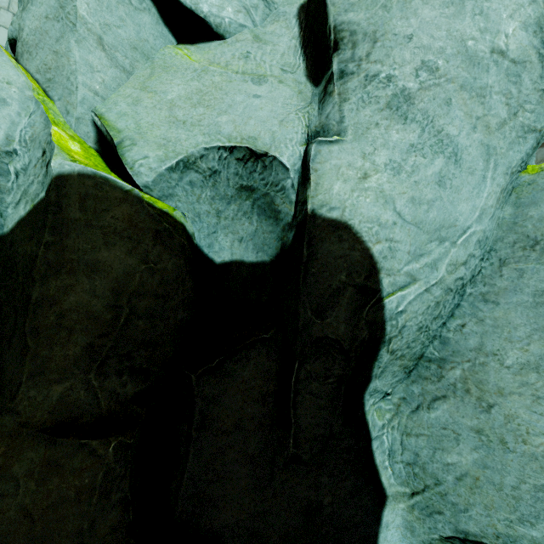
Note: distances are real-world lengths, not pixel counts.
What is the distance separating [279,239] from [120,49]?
2.18 meters

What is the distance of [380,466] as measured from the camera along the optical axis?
7.86 feet

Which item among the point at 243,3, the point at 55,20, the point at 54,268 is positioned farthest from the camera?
the point at 243,3

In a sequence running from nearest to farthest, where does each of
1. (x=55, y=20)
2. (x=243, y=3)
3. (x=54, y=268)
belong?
(x=54, y=268)
(x=55, y=20)
(x=243, y=3)

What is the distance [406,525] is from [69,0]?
513 centimetres

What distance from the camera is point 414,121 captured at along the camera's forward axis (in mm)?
2107

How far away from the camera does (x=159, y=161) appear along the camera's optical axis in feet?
7.13

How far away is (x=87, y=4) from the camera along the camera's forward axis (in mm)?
2205

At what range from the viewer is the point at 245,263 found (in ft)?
8.49

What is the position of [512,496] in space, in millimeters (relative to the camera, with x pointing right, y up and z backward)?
(1764, -1646, -1991)

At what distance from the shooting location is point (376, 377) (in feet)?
7.63

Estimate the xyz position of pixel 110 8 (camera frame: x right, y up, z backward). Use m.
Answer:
(-1.37, 2.23, -2.30)

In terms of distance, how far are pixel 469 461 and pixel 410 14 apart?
3519mm

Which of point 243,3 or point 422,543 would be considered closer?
point 422,543

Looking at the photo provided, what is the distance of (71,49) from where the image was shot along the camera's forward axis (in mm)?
2188

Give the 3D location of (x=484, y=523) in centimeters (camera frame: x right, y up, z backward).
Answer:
(160, -189, -205)

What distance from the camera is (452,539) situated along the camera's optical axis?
215 centimetres

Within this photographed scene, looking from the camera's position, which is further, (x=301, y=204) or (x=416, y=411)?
(x=416, y=411)

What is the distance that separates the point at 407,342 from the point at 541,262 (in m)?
1.19

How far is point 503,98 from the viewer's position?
2152 millimetres

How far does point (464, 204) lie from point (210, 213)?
212 cm

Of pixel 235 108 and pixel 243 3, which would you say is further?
pixel 243 3

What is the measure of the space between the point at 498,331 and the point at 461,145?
4.93 ft
